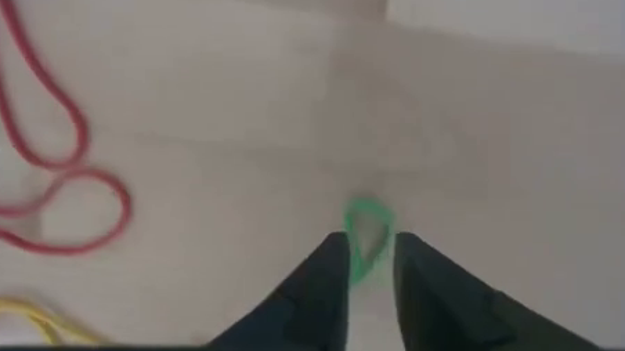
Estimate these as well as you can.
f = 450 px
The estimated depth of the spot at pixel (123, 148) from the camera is 0.16 m.
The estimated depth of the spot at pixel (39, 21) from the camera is 0.15 m.
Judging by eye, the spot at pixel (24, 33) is 0.15 m from the camera.
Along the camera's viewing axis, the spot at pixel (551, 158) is 0.15 m out.
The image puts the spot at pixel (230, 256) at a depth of 0.17 m.
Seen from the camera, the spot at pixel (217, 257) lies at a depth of 0.17 m.
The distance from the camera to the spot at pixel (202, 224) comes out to 0.17 m.
